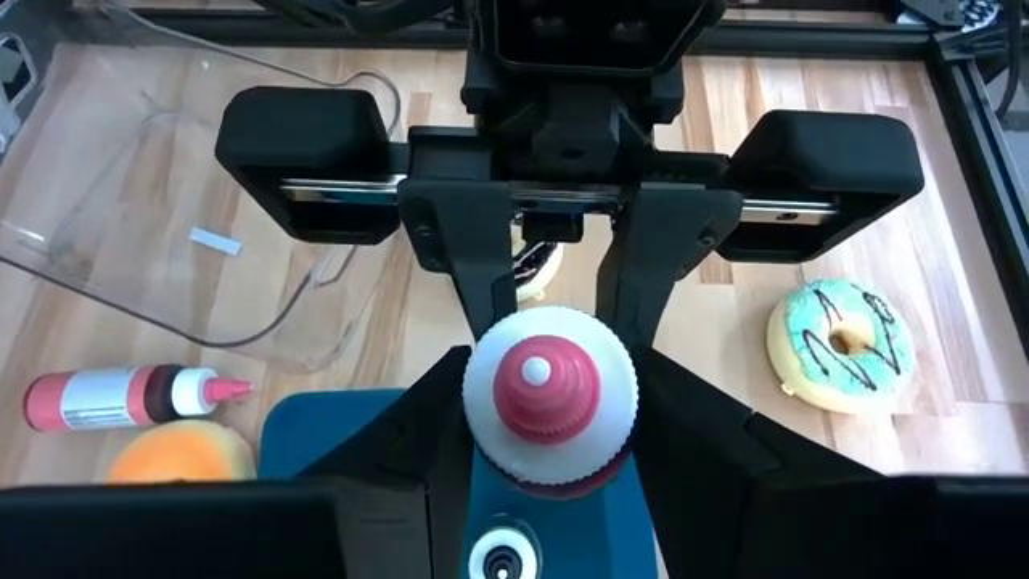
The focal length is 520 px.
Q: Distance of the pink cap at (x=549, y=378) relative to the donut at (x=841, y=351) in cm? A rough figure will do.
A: Approximately 32 cm.
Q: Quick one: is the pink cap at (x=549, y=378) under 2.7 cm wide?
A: Yes.
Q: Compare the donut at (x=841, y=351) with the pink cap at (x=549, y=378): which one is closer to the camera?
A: The pink cap.
